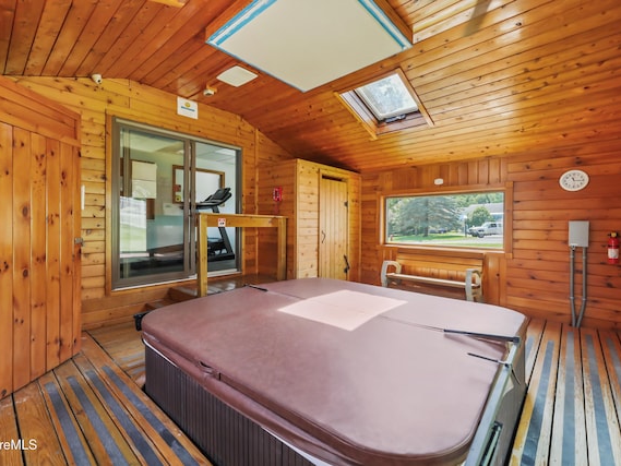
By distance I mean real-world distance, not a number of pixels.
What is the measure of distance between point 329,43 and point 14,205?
8.23 feet

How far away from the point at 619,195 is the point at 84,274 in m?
5.58

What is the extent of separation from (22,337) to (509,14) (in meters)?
4.01

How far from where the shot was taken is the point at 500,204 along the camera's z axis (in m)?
4.08

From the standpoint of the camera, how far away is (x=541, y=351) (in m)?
2.74

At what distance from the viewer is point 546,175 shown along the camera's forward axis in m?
3.66

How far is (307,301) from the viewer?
2381 mm

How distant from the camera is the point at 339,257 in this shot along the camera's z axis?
4.85 m

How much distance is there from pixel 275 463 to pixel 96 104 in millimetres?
3555

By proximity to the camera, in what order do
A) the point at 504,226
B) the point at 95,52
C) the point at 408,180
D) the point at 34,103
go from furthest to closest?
the point at 408,180
the point at 504,226
the point at 95,52
the point at 34,103

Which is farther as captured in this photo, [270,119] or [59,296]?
[270,119]

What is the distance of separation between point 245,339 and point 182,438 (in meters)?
0.57

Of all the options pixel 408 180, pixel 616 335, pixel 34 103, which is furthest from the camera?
pixel 408 180

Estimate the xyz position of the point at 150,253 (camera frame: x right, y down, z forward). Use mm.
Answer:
(-1902, 247, 3553)

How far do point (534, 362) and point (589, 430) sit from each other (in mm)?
874

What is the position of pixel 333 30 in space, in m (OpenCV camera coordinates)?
(0.17, -1.53, 2.29)

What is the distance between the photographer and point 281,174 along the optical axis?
14.0 ft

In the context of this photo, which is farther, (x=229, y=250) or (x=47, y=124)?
(x=229, y=250)

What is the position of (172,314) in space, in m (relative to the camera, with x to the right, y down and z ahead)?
(-0.92, 0.55, 2.01)

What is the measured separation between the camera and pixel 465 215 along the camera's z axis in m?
4.39

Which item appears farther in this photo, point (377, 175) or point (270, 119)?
point (377, 175)

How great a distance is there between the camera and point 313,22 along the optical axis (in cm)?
221

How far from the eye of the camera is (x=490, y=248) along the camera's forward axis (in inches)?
163
